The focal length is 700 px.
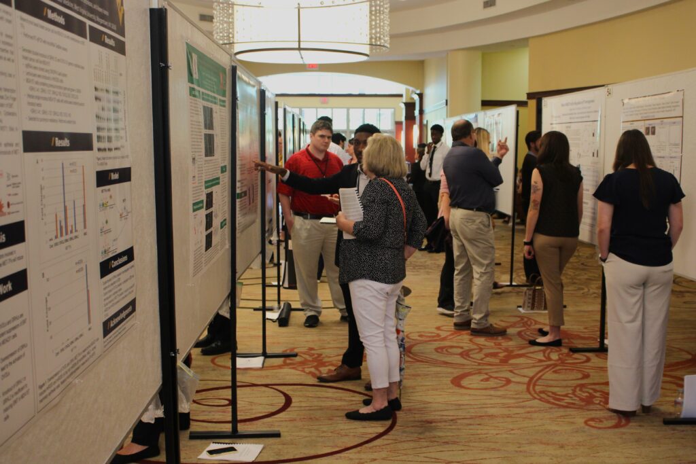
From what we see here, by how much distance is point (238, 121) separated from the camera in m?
3.26

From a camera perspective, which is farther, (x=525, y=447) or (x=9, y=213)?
(x=525, y=447)

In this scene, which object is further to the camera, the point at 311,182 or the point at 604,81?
the point at 604,81

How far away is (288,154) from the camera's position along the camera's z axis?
25.2 ft

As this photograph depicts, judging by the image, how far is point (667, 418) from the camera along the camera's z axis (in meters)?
3.85

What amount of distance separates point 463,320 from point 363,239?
258cm

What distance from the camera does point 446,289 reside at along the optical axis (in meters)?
6.41

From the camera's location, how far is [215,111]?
2.63 m

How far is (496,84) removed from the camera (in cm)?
1591

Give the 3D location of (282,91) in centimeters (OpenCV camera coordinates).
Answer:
(-256, -550, 2738)

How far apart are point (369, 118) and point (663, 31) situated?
768 inches

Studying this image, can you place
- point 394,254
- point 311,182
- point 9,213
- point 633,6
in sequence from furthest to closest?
point 633,6
point 311,182
point 394,254
point 9,213

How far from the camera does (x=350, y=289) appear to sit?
3783 mm

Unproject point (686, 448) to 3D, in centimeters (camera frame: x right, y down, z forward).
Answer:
(167, 107, 347)

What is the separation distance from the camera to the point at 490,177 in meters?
5.54

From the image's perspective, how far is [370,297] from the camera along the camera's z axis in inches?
143

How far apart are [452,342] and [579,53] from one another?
7.70 m

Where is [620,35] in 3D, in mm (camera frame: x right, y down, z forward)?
(4079, -2944, 10500)

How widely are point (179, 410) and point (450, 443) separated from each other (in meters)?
1.36

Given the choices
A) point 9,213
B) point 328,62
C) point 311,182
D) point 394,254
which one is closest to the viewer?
point 9,213

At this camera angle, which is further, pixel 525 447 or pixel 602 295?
pixel 602 295

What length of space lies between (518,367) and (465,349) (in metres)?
0.55

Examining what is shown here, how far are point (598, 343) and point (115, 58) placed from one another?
4.81 m
